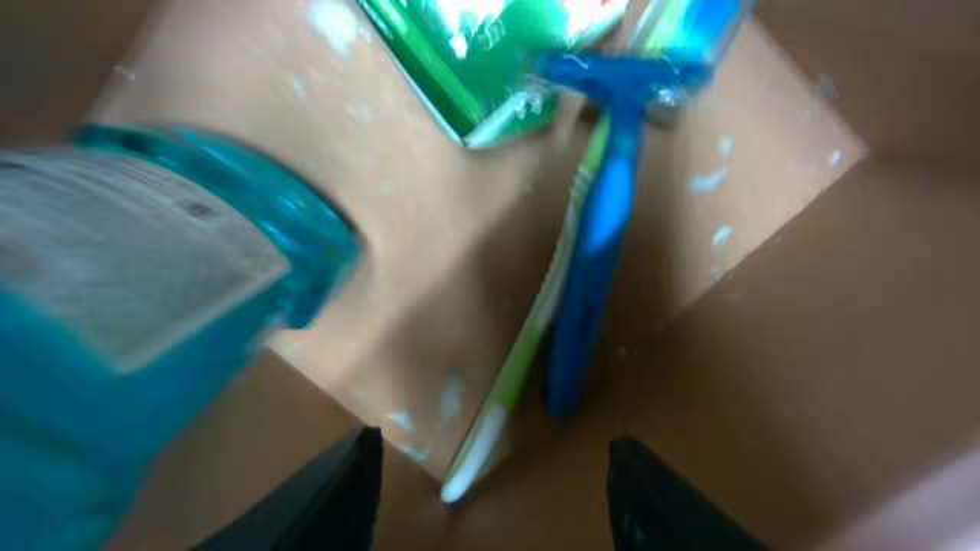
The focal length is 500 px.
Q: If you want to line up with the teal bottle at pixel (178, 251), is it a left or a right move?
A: Relative to the gripper, the teal bottle at pixel (178, 251) is on the left.
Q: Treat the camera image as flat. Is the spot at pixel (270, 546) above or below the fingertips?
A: In the camera image, the spot at pixel (270, 546) is below the fingertips.
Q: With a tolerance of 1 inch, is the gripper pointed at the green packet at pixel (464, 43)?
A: No.
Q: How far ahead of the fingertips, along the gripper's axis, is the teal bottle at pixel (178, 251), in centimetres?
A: The teal bottle at pixel (178, 251) lies ahead of the gripper tips, along the gripper axis, by 1.7 centimetres.
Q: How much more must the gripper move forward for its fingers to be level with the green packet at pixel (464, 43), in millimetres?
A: Moving straight along its axis, the tool tip reaches the level of the green packet at pixel (464, 43) after 56 millimetres.
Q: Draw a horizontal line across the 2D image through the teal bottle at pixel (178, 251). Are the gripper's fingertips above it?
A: No.
